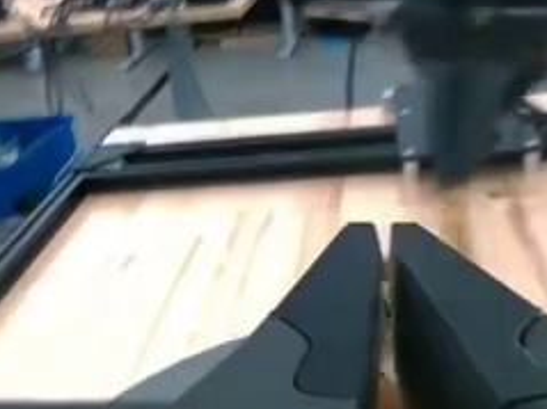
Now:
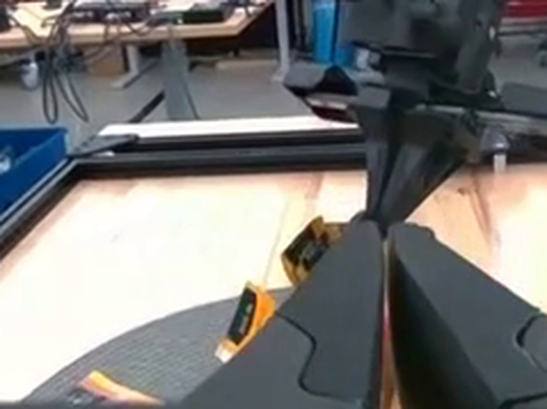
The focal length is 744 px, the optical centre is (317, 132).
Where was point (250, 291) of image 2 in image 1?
hidden
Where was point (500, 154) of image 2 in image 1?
[531, 152]
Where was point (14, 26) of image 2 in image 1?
[14, 17]
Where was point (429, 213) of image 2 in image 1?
[464, 222]
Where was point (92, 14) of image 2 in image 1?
[92, 1]
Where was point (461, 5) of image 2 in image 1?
moved
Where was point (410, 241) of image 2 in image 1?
on the gripper
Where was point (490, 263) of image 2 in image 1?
[526, 274]
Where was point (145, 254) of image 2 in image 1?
[161, 280]
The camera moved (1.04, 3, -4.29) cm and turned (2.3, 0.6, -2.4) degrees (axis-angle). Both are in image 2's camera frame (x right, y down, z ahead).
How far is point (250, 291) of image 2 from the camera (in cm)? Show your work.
Match in image 1: hidden, so can't triangulate
Estimated depth ≈ 36.9 cm
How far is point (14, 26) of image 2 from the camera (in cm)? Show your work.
Match in image 1: (14, 17)
Lens distortion: small
With the camera's turn undone = (14, 17) rotated by (-2.3, -0.6, 2.4) degrees = (11, 34)
Parallax in y = 34 − 26 = 8 px, too small to triangulate
Estimated depth ≈ 208.0 cm
